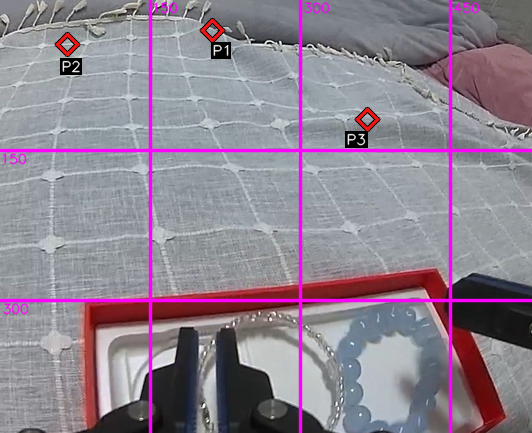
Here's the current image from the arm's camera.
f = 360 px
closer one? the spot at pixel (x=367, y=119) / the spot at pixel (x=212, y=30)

The spot at pixel (x=367, y=119).

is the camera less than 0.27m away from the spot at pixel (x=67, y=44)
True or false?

False.

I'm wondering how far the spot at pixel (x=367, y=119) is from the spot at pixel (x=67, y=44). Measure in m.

0.437m.

